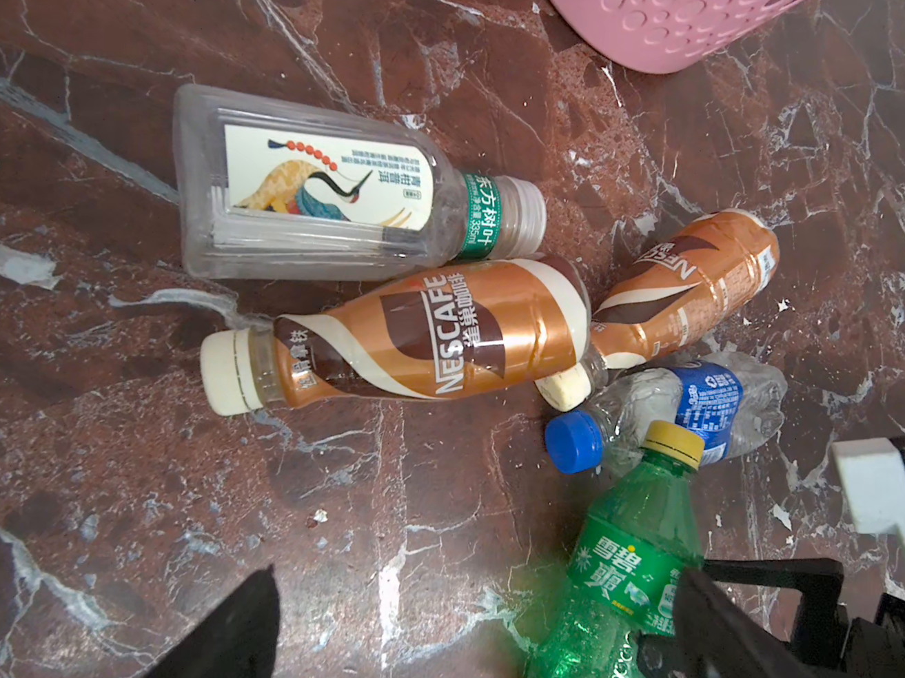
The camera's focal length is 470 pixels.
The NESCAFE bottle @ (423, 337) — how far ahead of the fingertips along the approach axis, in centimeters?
Along the gripper's pointing direction, the NESCAFE bottle @ (423, 337) lies ahead of the fingertips by 10.9 centimeters.
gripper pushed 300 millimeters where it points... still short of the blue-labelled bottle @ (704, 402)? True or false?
False.
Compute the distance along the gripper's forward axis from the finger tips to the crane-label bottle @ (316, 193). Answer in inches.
The crane-label bottle @ (316, 193) lies ahead of the gripper tips, along the gripper axis, by 4.3 inches.
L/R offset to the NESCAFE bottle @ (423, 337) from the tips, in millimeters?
To be in line with the NESCAFE bottle @ (423, 337), the fingertips should slide 19 millimeters to the left.
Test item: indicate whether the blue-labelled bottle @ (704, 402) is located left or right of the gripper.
With respect to the fingers, the blue-labelled bottle @ (704, 402) is located on the right.
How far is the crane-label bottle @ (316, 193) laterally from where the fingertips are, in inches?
To line the gripper up with the crane-label bottle @ (316, 193), it needs to move 2.2 inches to the left.
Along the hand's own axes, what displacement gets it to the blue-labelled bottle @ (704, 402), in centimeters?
The TCP reaches the blue-labelled bottle @ (704, 402) after a tool-frame translation of 13.4 centimeters to the right, 6.5 centimeters down and 16.0 centimeters forward.
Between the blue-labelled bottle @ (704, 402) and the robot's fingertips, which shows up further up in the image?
The blue-labelled bottle @ (704, 402) is further up in the image.
